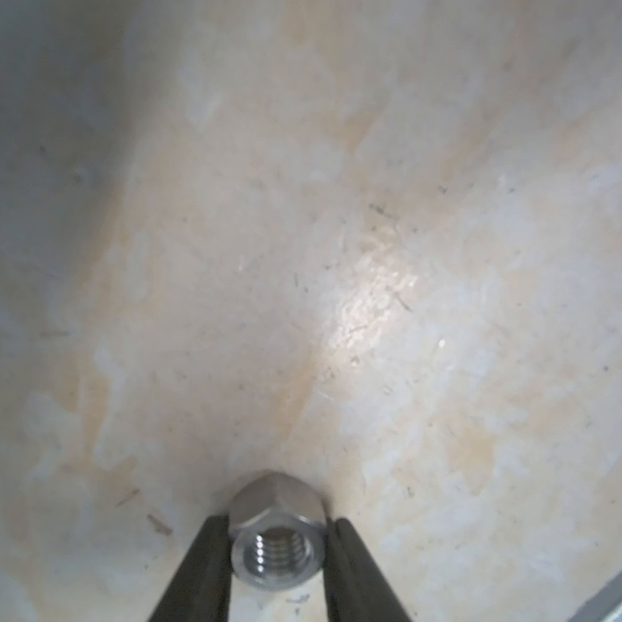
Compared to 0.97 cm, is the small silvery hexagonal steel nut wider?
Yep.
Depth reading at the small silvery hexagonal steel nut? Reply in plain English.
As far as I can tell, the small silvery hexagonal steel nut is 8.0 cm from the camera.
